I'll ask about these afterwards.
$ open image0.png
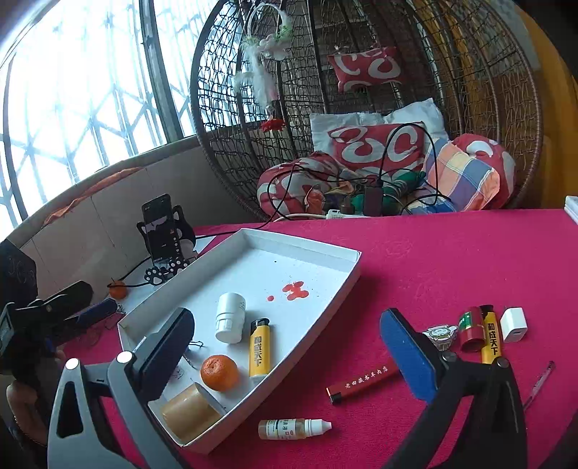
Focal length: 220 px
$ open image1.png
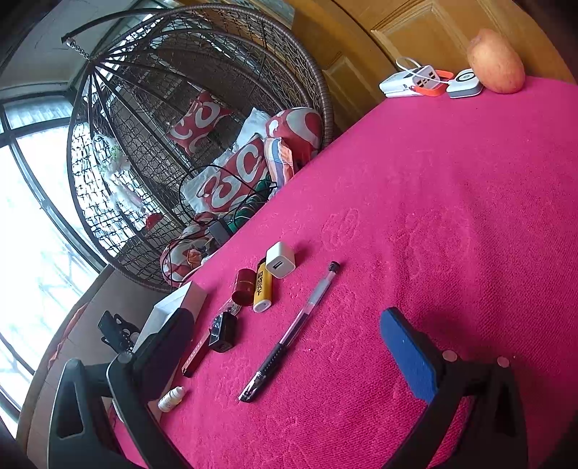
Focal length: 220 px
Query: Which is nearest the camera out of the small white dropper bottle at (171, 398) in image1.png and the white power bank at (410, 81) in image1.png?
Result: the small white dropper bottle
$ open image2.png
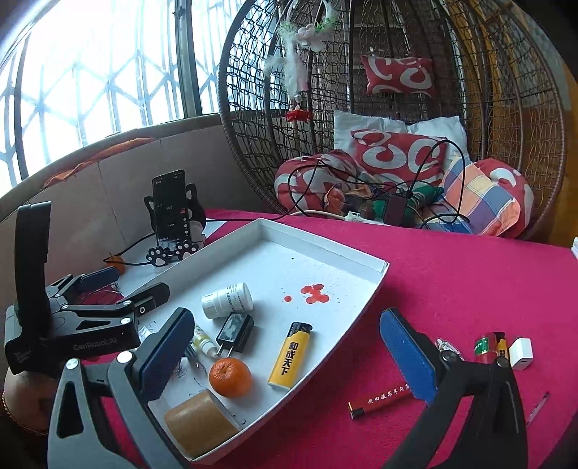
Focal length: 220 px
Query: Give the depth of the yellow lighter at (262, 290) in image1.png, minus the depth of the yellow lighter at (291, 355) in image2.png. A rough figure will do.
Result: 36 mm
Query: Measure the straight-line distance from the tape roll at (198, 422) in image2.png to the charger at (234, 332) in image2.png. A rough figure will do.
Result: 115 mm
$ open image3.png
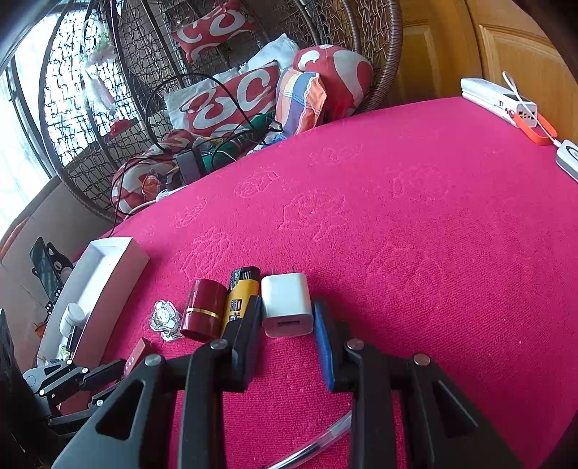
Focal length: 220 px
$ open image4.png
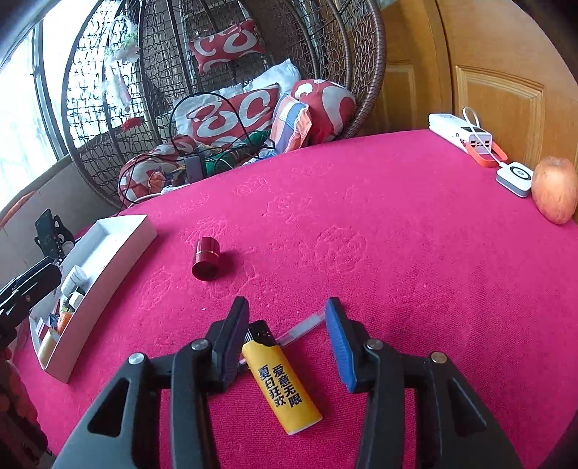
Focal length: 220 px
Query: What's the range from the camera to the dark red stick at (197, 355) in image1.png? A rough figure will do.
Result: 252 mm
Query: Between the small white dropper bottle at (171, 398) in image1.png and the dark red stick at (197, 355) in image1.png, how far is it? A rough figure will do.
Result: 77 mm
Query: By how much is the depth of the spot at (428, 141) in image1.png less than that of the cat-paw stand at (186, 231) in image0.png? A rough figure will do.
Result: 254 mm
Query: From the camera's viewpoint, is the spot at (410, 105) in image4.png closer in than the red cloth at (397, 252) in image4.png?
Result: no
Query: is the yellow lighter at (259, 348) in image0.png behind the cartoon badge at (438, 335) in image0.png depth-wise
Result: yes
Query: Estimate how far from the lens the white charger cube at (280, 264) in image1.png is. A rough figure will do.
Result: 239 mm
